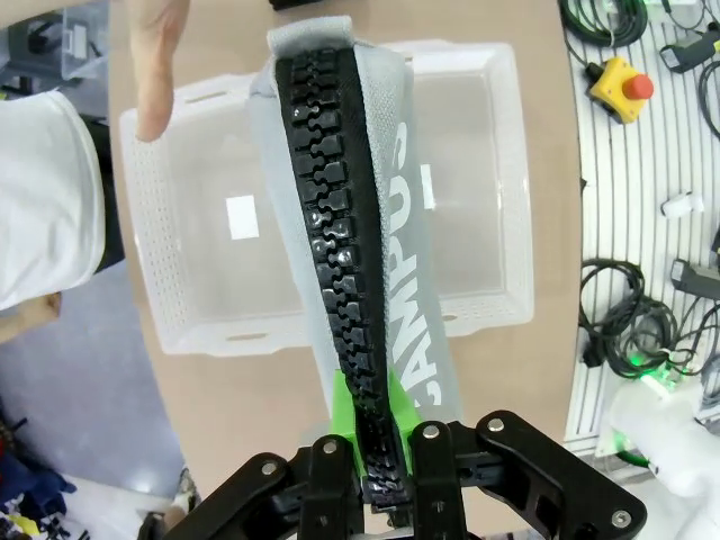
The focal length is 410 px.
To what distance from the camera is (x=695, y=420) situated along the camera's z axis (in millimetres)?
466

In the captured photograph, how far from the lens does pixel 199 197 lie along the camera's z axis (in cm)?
47.2

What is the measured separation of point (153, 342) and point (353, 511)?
532 millimetres

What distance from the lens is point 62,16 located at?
3.522ft

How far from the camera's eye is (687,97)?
0.49 m

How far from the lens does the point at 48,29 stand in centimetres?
109.9

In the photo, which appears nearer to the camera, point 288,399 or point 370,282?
point 370,282

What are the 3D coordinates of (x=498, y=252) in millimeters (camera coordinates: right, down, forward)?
(161, -28, 462)

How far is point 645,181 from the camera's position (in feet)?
1.78

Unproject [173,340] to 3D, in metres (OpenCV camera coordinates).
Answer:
(-0.228, 0.077, 0.456)

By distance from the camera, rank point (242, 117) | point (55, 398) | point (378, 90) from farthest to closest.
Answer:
point (55, 398), point (242, 117), point (378, 90)

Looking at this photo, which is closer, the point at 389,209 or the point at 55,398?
the point at 389,209

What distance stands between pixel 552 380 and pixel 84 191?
0.77m

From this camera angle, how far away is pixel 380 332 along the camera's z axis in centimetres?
11.9

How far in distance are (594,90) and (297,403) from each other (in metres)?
0.62

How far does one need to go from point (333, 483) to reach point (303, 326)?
1.214ft

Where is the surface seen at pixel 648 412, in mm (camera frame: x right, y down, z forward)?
(478, 227, 537)

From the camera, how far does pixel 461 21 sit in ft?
1.31

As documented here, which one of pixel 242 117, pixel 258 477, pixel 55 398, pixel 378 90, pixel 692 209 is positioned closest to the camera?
pixel 258 477

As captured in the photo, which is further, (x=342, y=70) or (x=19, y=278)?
(x=19, y=278)

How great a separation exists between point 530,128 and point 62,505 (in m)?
3.17

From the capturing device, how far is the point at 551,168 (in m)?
0.43

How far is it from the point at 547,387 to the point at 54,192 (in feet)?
2.52
